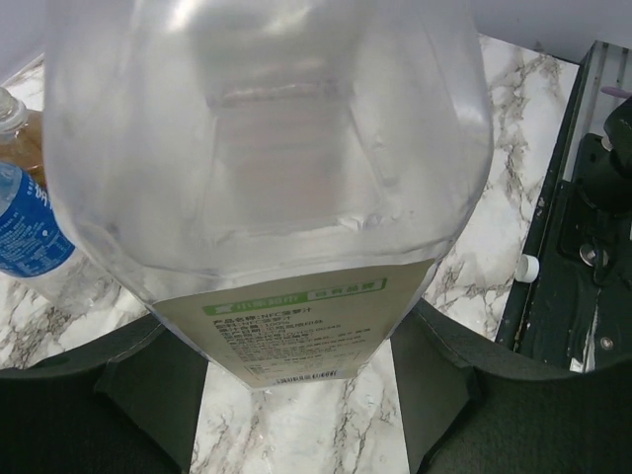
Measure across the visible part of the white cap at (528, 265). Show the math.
Actual span: about 3.0 cm
Edges: (523, 282), (532, 255)
Span in pixels = sqrt((532 - 523)^2 + (282 - 255)^2) = 28 px
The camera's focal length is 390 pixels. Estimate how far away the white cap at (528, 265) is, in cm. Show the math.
Depth = focal length * actual span / span in pixels = 390 * 3.0 / 28 = 41.8 cm
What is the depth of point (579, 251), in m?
0.429
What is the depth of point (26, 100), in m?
0.523
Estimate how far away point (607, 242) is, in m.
0.434
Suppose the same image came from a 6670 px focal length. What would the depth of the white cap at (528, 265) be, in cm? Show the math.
Depth = focal length * actual span / span in pixels = 6670 * 3.0 / 28 = 714.6 cm
